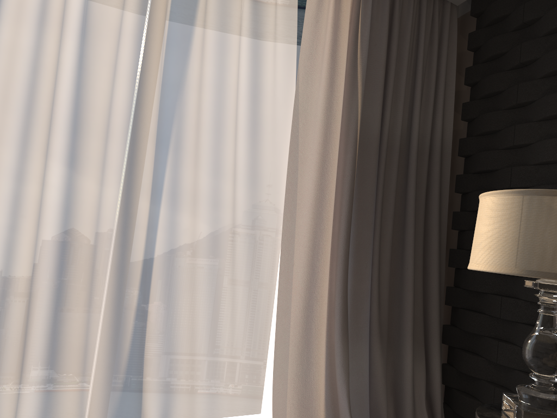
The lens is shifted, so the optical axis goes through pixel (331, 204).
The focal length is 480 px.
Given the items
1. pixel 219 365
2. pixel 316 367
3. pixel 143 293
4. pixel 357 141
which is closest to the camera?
pixel 143 293

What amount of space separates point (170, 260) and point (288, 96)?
90cm

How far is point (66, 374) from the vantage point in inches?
64.7

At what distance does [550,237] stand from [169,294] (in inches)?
55.4

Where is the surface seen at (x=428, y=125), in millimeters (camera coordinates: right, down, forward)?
(534, -426, 2609)

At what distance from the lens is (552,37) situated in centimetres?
215

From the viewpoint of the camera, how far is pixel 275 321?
84.7 inches

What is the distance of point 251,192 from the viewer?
211cm

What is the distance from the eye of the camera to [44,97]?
1.62 metres

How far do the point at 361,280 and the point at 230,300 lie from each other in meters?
0.63

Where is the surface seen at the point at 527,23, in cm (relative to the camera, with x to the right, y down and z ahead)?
(94, -86, 228)

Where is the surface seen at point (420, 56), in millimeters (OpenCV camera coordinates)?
(483, -792, 2572)

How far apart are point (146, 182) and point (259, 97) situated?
63 centimetres

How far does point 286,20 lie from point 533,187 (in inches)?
53.0

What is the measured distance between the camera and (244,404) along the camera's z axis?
82.1 inches

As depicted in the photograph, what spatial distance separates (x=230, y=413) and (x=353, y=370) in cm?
58

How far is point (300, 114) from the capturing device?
2.20 m

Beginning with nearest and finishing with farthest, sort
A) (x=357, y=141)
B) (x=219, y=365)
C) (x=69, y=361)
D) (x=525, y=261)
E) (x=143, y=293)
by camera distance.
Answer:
(x=525, y=261)
(x=69, y=361)
(x=143, y=293)
(x=219, y=365)
(x=357, y=141)

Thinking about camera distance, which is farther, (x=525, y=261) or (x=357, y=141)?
(x=357, y=141)

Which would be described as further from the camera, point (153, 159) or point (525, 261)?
point (153, 159)

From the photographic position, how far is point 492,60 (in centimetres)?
250

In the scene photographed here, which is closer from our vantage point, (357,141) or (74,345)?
(74,345)

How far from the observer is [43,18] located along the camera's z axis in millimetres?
1638
